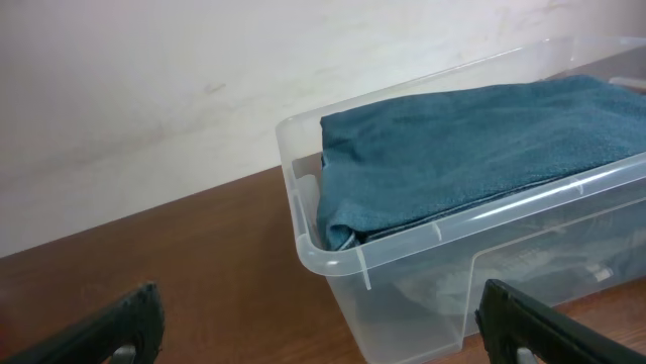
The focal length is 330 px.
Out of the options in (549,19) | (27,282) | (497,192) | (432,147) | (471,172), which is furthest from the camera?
(549,19)

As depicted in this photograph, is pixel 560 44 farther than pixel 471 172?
Yes

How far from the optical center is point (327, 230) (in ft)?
0.694

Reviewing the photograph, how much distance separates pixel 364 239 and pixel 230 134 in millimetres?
433

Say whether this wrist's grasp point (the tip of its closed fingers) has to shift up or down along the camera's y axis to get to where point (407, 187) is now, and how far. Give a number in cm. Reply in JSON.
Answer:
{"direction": "up", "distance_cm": 3.0}

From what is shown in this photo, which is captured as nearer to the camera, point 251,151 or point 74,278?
point 74,278

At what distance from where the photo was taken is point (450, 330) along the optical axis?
0.233 meters

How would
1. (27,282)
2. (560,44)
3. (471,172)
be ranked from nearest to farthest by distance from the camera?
(471,172)
(560,44)
(27,282)

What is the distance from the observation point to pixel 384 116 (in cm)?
37.0

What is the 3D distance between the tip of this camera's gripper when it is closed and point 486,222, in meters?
0.117

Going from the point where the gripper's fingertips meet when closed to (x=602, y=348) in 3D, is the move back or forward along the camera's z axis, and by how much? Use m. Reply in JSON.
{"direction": "back", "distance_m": 0.037}

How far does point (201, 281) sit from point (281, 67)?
0.359 meters

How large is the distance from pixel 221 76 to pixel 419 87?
31.7 cm

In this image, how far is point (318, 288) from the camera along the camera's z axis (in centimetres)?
33.6

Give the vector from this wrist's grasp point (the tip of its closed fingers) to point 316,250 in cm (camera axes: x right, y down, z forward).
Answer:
(-0.3, 0.3, 8.2)

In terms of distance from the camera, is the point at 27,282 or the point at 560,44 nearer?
the point at 560,44

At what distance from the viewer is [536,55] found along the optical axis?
1.386ft

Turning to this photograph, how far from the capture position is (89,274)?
0.467 meters

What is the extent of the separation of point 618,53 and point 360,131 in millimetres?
295

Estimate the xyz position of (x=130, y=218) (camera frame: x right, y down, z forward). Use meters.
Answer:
(-0.351, 0.065, 0.591)

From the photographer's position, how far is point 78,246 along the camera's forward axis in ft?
1.799

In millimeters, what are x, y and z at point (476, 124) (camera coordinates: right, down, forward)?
(149, -57, 318)

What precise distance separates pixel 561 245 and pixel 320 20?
0.473m

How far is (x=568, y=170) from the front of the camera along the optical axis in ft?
0.673

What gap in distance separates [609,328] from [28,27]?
2.408 feet

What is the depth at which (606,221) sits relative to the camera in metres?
0.208

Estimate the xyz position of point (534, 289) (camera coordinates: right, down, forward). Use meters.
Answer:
(0.150, 0.076, 0.232)
